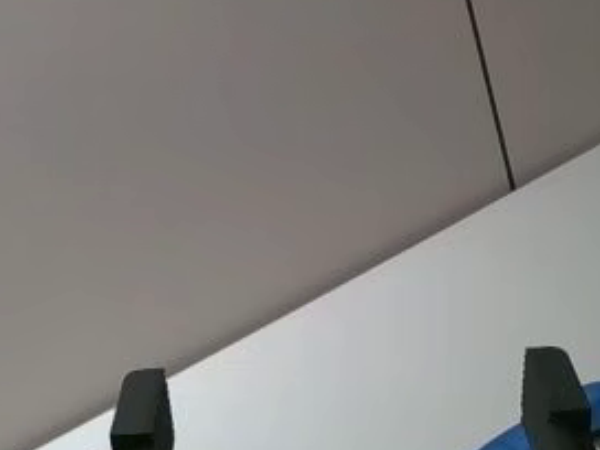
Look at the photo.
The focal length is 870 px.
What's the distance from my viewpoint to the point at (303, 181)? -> 0.587 m
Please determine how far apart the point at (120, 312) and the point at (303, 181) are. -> 0.145 m
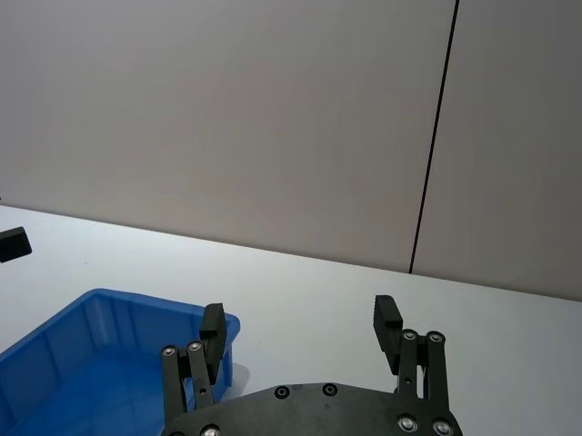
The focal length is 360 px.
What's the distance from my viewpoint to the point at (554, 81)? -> 0.428 m
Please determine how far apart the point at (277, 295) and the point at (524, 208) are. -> 0.365 m
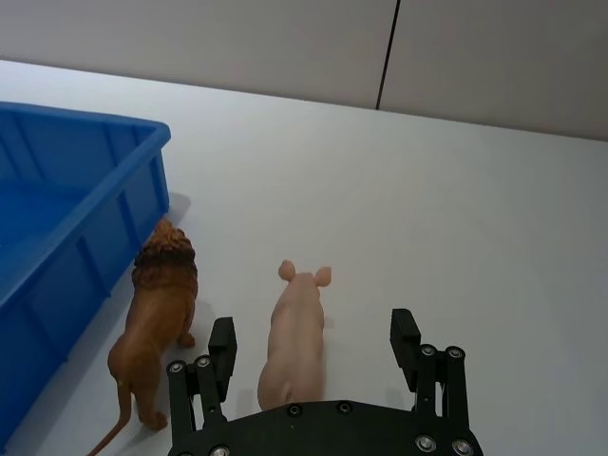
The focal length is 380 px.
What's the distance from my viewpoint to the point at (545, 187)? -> 0.400 m
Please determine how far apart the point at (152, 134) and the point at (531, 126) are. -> 0.496 m
